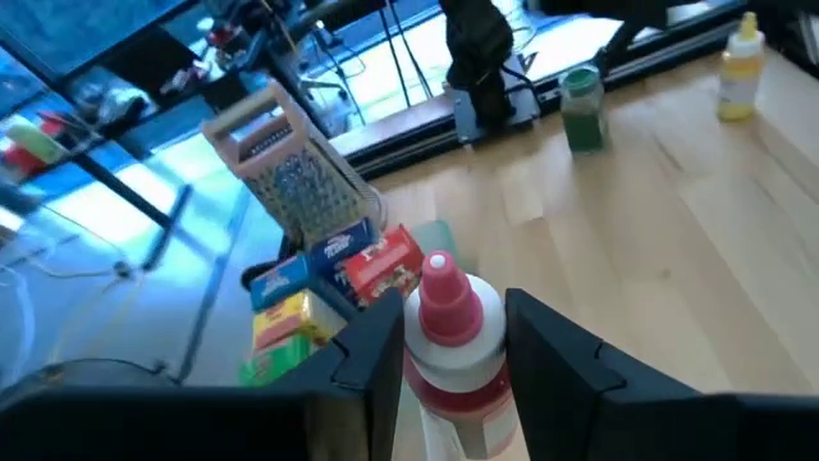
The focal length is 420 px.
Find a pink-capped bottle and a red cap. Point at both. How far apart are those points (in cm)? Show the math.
Pink-capped bottle: at (456, 373), depth ≈ 9.8 cm
Red cap: at (451, 301), depth ≈ 9.3 cm
Difference across the image ≈ 1.8 cm
Depth difference = 9.8 − 9.3 = 0.5 cm
Distance = √(difference across the image² + depth difference²) = √(1.8² + 0.5²) = 1.9 cm
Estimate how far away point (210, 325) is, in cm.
199.1
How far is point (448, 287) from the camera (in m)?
0.091
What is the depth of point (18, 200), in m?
3.950
